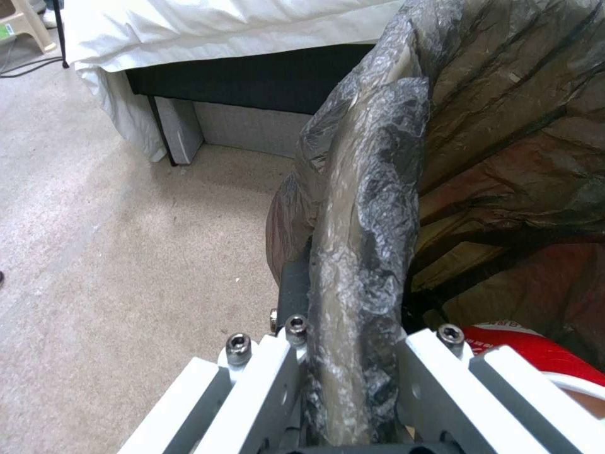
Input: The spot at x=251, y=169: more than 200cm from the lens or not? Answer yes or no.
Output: no
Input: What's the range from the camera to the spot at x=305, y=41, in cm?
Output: That's 49.8cm.
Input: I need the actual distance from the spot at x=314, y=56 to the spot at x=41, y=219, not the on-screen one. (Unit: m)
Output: Best guess: 0.783m.
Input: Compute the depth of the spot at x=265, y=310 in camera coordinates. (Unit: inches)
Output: Depth: 24.6in.
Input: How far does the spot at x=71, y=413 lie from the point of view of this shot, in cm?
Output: Looks like 52.2cm.
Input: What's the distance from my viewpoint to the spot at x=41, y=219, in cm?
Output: Roughly 79.9cm.
